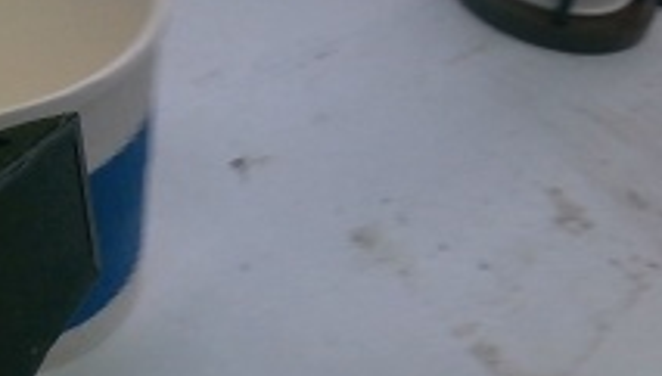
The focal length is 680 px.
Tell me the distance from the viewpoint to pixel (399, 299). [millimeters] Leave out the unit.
206

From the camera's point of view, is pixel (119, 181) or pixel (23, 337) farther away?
pixel (119, 181)

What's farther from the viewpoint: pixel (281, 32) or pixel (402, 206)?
pixel (281, 32)

